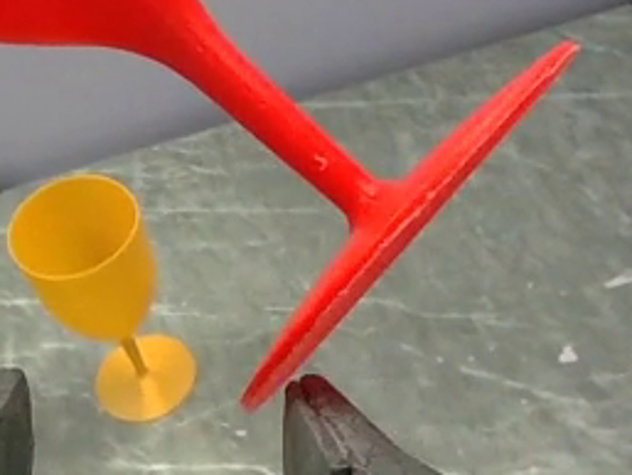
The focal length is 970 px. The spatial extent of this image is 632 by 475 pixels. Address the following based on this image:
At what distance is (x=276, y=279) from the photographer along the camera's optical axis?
73.6 cm

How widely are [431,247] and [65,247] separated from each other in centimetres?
27.5

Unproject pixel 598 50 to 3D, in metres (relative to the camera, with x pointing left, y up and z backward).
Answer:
(-0.236, 0.157, -0.857)

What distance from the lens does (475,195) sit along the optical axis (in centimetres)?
76.3

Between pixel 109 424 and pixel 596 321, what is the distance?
340mm

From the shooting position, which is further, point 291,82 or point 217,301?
point 291,82

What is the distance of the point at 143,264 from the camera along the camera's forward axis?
0.579 metres

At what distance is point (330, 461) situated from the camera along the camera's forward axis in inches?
4.17

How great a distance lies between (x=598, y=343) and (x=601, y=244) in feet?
0.283

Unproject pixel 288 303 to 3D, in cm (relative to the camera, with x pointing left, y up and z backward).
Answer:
(2.1, -4.9, -71.7)

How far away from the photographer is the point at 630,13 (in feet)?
2.901

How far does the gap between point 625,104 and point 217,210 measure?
13.25 inches

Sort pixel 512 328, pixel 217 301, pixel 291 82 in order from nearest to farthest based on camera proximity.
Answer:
pixel 512 328 < pixel 217 301 < pixel 291 82

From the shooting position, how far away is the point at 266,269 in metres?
0.743

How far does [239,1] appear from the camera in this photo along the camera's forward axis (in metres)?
0.821

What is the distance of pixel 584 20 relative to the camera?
88.6 cm

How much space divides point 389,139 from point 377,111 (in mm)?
36

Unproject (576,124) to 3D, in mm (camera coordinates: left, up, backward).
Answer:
(-204, 89, -801)

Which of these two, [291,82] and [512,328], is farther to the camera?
[291,82]

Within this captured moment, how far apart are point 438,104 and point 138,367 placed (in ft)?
1.144

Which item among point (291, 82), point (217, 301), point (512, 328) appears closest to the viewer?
point (512, 328)

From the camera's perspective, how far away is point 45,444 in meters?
0.662
